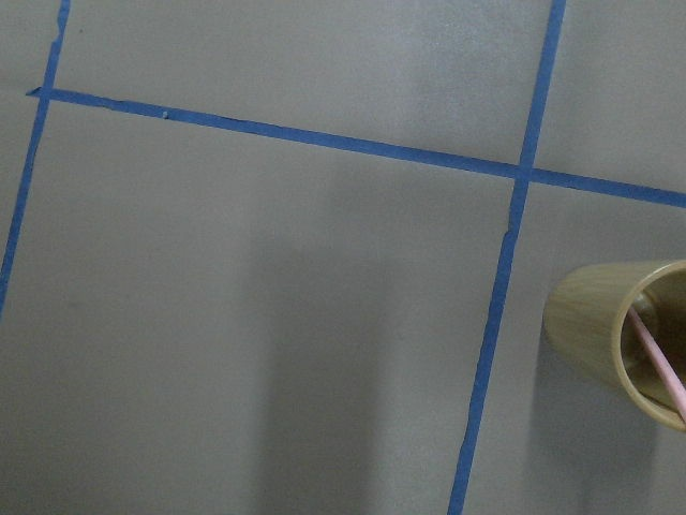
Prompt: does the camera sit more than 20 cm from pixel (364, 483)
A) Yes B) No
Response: A)

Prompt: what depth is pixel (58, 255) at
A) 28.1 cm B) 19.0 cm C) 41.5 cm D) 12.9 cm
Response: C)

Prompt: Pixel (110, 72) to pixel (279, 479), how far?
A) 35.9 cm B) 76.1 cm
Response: A)

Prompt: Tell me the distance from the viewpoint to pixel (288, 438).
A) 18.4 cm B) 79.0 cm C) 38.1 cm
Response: C)

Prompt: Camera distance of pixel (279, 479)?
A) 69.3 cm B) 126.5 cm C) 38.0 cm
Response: C)

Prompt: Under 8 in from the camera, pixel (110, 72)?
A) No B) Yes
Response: A)

